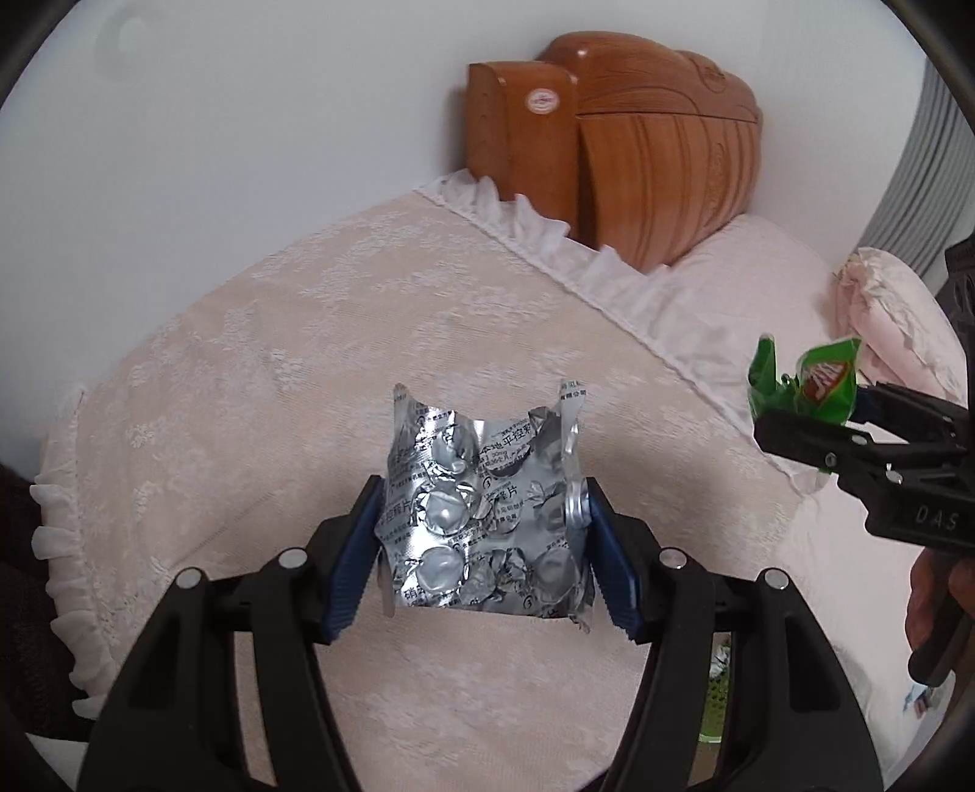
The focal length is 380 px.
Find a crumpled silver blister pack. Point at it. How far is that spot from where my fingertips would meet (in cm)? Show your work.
Where the fingertips would meet: pixel (479, 494), depth ≈ 13.1 cm
Crumpled silver blister pack: pixel (488, 506), depth ≈ 10.5 cm
Forward = object depth − fingertip depth = 10.5 − 13.1 = -2.6 cm
Right of the fingertips ≈ 0.3 cm
Down from the fingertips ≈ -0.3 cm
Distance = √(forward² + right² + down²) = √((-2.6)² + 0.3² + (-0.3)²) = 2.6 cm
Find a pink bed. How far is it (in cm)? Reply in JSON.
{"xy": [762, 293], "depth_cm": 86.0}
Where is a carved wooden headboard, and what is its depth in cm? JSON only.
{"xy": [646, 141], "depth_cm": 50.3}
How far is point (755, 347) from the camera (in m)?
0.737
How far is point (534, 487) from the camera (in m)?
0.104
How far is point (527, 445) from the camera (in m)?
0.108
